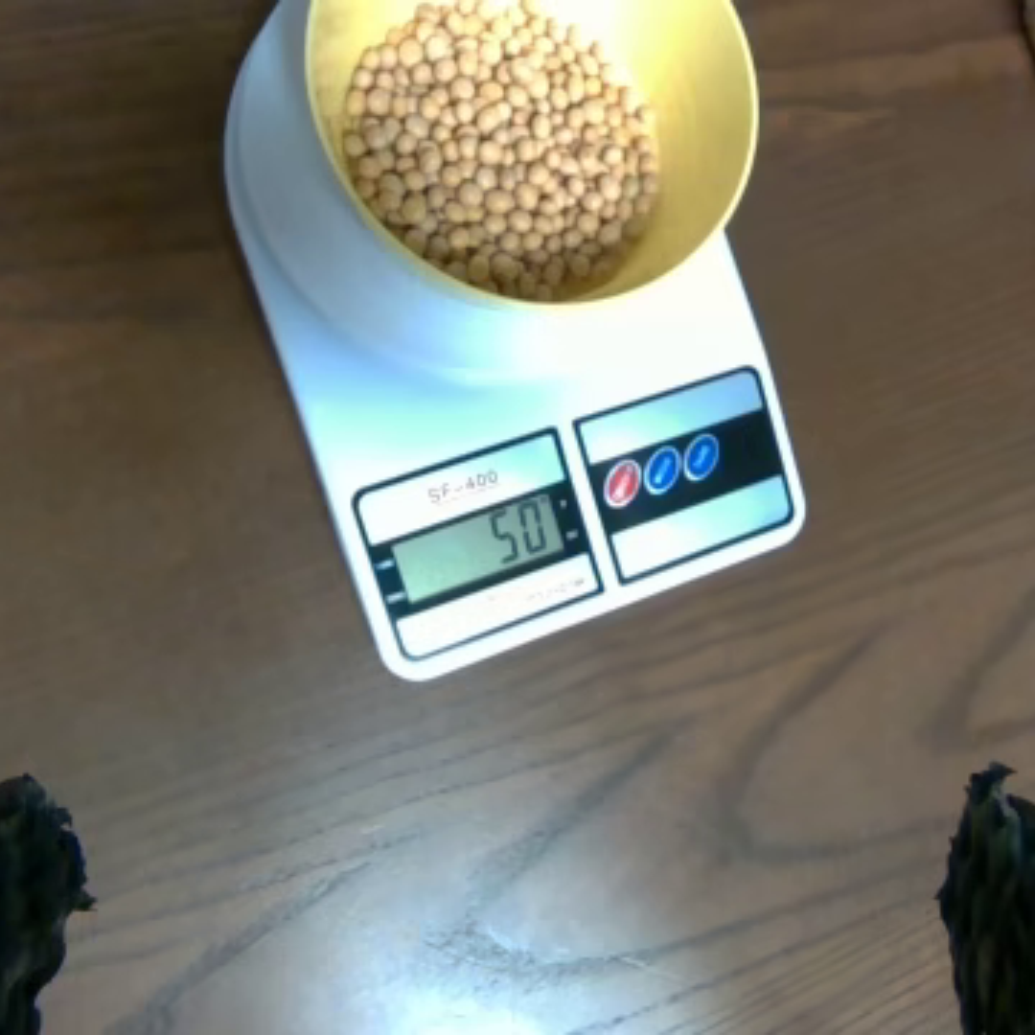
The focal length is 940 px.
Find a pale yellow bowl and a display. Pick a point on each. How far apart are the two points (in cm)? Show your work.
Pale yellow bowl: at (679, 81), depth ≈ 27.1 cm
Display: at (507, 536), depth ≈ 29.3 cm
Gap across the image ≈ 14.2 cm
Depth gap = 29.3 − 27.1 = 2.2 cm
Straight-line distance = √(gap across the image² + depth gap²) = √(14.2² + 2.2²) = 14.4 cm
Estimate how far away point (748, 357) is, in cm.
31.1
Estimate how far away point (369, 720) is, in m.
0.30
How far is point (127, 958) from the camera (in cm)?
27.5
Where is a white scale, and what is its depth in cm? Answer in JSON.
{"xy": [559, 478], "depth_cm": 29.5}
